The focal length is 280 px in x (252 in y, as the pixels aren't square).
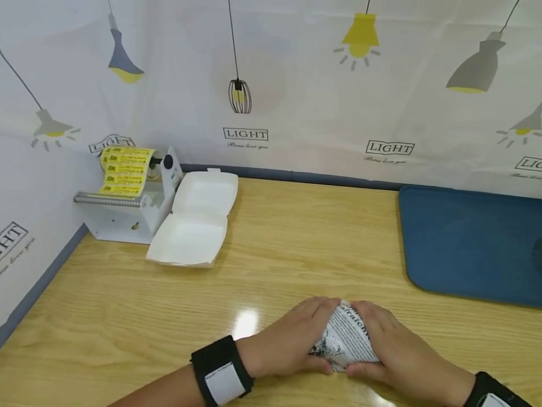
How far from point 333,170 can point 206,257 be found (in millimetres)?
339

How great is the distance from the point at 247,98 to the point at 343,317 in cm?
43.6

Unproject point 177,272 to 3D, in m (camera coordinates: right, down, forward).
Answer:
(-0.166, 0.137, 0.515)

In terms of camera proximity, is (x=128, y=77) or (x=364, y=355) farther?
(x=128, y=77)

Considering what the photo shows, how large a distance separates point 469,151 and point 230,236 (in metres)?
0.497

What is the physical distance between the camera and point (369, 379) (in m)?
0.362

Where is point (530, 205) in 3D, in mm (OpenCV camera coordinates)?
(541, 4, 555)

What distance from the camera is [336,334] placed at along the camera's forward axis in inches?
15.15

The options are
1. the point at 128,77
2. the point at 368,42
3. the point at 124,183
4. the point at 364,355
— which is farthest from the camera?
the point at 124,183

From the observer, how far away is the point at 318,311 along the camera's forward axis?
1.327 ft

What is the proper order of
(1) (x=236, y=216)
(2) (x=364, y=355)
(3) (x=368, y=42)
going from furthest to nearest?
(1) (x=236, y=216) > (3) (x=368, y=42) > (2) (x=364, y=355)

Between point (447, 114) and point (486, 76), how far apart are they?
3.11 inches

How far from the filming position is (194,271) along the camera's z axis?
51.5 cm

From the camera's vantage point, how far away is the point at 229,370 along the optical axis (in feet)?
1.027

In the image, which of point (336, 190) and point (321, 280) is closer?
point (321, 280)

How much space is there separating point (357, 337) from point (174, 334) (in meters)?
0.275

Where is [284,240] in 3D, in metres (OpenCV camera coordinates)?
(0.026, 0.080, 0.552)

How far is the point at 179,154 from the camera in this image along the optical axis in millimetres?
656

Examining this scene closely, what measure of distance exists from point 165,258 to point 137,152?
0.751 ft

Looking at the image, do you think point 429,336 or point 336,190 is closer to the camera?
point 429,336

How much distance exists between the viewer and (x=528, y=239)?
496mm

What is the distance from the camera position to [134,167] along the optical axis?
0.537 meters

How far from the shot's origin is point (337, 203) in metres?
0.609
